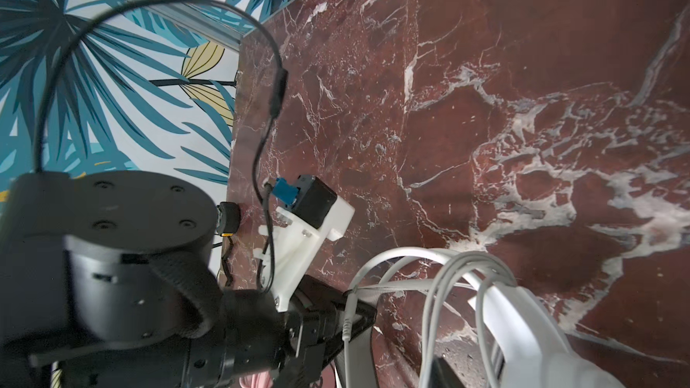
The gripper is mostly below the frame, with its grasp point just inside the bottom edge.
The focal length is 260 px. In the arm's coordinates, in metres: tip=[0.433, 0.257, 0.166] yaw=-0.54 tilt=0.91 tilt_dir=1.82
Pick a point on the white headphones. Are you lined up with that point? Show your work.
White headphones: pixel (534, 355)
Going straight down, the gripper lands at: (491, 307)
Gap right in the image ≈ 0.041 m
Gap up in the image ≈ -0.004 m
Image right, in the arm's axes = (cos(yaw), sin(yaw)) = (cos(-0.54), sin(-0.54)) = (0.858, -0.514)
Image up, in the arm's axes = (-sin(yaw), cos(yaw)) = (0.514, 0.858)
Move = gap right × image right + gap up × image up = 0.041 × (0.858, -0.514) + (-0.004) × (0.514, 0.858) = (0.033, -0.025) m
Goal = tip + move = (0.433, 0.257) + (0.033, -0.025) = (0.466, 0.232) m
Distance to move = √(0.033² + (-0.025)²) = 0.041 m
Lined up (within 0.02 m)? 0.041 ≥ 0.02, so no
